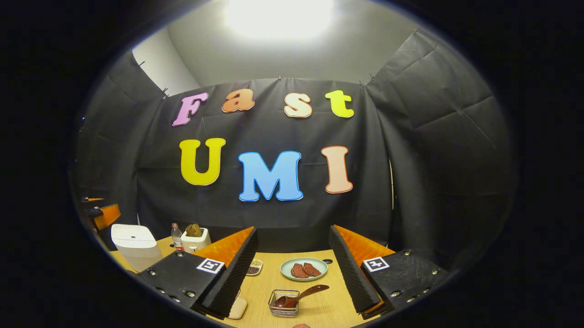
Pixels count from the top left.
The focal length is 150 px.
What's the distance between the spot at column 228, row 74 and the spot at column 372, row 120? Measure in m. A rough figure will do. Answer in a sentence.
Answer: The spot at column 228, row 74 and the spot at column 372, row 120 sit about 2.92 m from each other.
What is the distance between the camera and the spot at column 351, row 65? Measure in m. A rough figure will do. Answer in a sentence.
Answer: The camera sees the spot at column 351, row 65 at a depth of 1.78 m.
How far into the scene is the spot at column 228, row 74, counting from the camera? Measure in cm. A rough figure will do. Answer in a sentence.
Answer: Relative to the camera, the spot at column 228, row 74 sits at a depth of 226 cm.
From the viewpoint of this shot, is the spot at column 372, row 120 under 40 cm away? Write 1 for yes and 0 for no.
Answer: 0
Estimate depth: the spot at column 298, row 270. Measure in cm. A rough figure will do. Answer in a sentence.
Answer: From the lens, the spot at column 298, row 270 is about 45 cm away.
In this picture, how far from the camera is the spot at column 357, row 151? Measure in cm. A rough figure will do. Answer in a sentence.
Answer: Along the camera's viewing axis, the spot at column 357, row 151 is 90 cm out.
